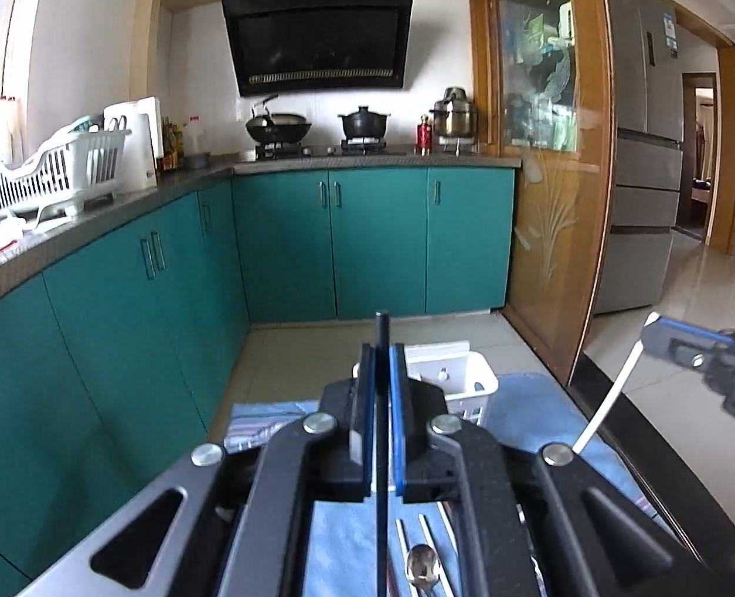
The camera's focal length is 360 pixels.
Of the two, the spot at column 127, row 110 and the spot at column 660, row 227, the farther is the spot at column 660, row 227.
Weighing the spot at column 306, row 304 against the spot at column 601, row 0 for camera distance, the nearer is the spot at column 601, row 0.
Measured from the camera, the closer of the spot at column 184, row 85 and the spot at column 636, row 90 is the spot at column 636, row 90.
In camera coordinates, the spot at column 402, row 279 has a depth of 1.7 metres.
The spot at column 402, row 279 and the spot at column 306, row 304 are 0.5 metres apart.
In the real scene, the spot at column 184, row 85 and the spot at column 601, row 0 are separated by 2.0 metres, point to point.
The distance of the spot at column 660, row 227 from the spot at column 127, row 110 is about 2.4 metres.
